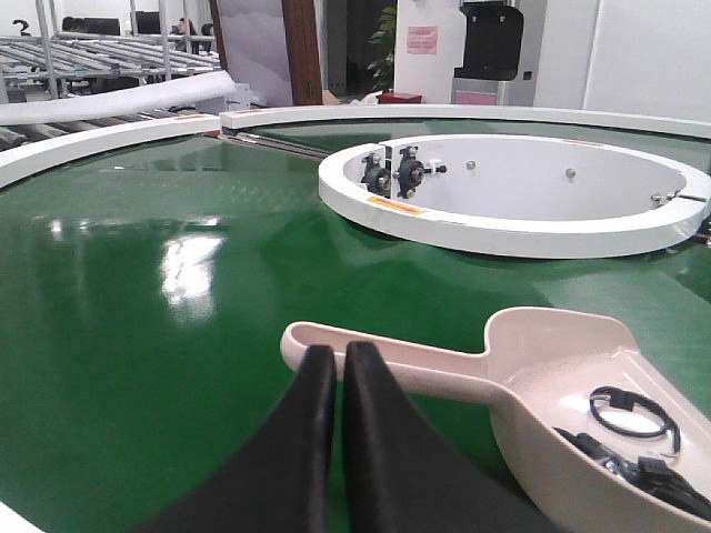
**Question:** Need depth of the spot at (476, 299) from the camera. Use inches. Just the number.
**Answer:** 21.1

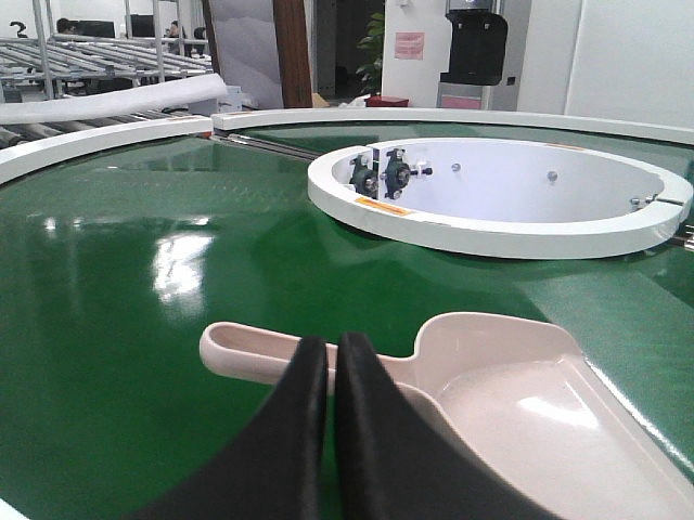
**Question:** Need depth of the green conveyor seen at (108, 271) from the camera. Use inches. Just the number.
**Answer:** 22.8

